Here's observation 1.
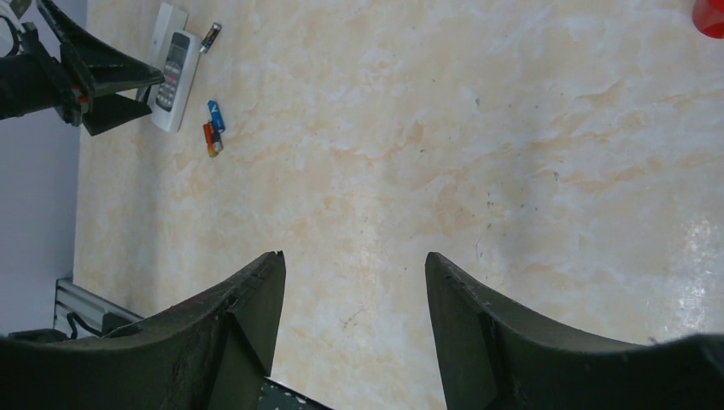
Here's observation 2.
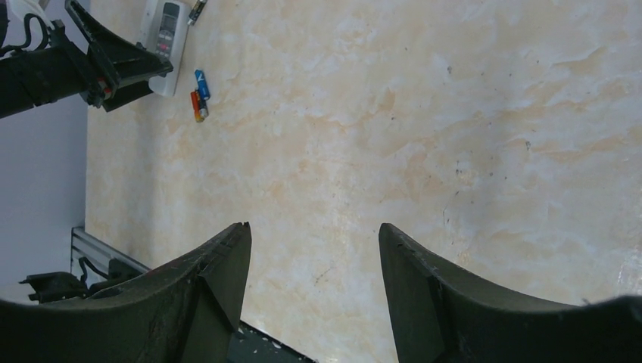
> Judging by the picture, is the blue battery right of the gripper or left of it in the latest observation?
Left.
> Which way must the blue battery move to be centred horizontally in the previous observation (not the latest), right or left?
Right.
